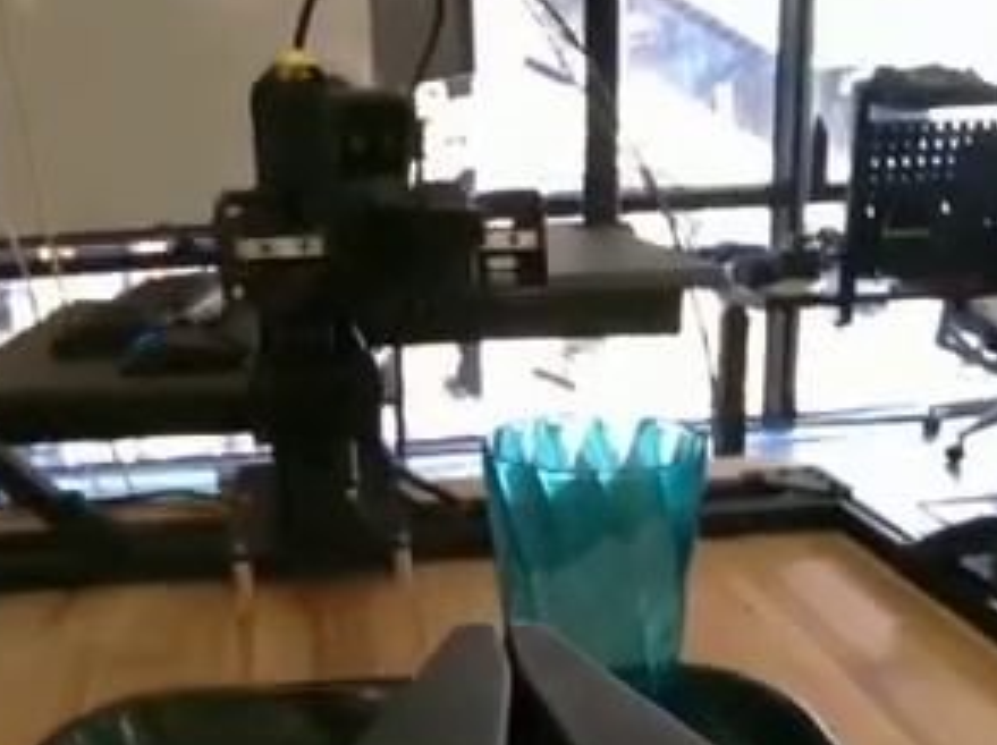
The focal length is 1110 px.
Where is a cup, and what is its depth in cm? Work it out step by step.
Position in the image: (593, 481)
Edge pixels: (490, 535), (688, 564)
Size in the image = √((688 − 490)² + (564 − 535)²) = 200 px
Physical size ≈ 8.8 cm
Distance = focal length × physical size / size in the image = 1110 × 8.8 / 200 = 48.8 cm
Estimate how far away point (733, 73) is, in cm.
357.2
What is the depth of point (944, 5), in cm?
353.4
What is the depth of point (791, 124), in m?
3.61
